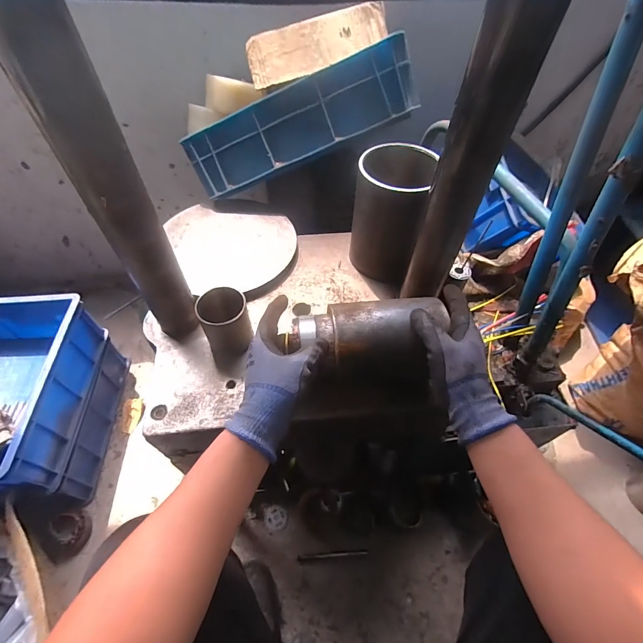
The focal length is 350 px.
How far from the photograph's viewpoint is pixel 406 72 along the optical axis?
0.587 meters

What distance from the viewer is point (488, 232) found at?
2.440 feet

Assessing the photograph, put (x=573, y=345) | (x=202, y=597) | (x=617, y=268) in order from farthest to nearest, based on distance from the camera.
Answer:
(x=573, y=345), (x=617, y=268), (x=202, y=597)

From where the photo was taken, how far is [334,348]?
43.6cm

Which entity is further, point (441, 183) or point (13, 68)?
point (441, 183)

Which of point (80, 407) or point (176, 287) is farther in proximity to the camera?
point (80, 407)

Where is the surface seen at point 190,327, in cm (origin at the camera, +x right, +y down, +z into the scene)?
(-20.6, 1.0, 54.6)

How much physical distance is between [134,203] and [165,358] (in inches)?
9.19

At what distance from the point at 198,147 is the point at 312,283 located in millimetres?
337

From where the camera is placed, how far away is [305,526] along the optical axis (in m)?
0.786

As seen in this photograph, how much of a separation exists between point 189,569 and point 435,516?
0.646 meters

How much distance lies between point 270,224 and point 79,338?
52.1 centimetres

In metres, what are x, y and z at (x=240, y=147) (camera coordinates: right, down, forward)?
(-0.153, -0.326, 0.653)

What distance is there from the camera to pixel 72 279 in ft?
3.980

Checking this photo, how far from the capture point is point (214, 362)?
0.532 m

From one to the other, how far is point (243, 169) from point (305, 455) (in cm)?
63.4

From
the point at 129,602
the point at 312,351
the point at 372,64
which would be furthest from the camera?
the point at 372,64

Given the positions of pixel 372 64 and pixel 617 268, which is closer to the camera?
pixel 372 64

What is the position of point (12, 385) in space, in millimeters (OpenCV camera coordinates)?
(-747, 154, 840)

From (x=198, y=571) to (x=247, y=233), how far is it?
539mm

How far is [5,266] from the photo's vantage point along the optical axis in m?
1.087

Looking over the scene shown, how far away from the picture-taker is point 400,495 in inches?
30.03

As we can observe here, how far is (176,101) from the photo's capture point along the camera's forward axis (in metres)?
0.849
